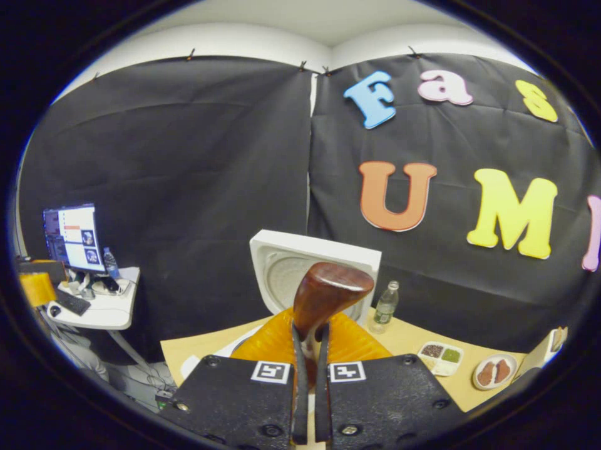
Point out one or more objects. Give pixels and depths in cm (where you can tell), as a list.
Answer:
- cooker lid [282, 262]: 35.6 cm
- side desk [106, 312]
- monitor [72, 237]
- brown spoon bowl [332, 290]: 8.4 cm
- water bottle [385, 306]

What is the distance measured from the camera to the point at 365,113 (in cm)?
80.1

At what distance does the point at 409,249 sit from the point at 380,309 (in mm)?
303

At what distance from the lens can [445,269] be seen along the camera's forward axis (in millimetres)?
580

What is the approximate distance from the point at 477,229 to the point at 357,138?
0.709 metres

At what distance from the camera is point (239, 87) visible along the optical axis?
2.880 ft

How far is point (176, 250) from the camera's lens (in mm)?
918

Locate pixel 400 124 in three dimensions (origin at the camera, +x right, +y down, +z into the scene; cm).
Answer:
(43.4, -51.1, 70.0)

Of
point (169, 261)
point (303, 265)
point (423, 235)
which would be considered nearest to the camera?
point (303, 265)

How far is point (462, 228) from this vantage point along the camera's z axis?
0.546 meters

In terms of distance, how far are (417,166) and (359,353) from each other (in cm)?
81.1

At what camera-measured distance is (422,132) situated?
0.635 meters

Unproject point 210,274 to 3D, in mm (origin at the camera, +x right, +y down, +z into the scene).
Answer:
(-521, 322, 1046)

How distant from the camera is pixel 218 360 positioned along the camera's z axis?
0.061 meters

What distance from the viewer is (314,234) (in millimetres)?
1089

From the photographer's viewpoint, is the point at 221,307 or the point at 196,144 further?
the point at 221,307

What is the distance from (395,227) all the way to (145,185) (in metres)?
1.207

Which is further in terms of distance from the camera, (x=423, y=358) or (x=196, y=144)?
(x=196, y=144)
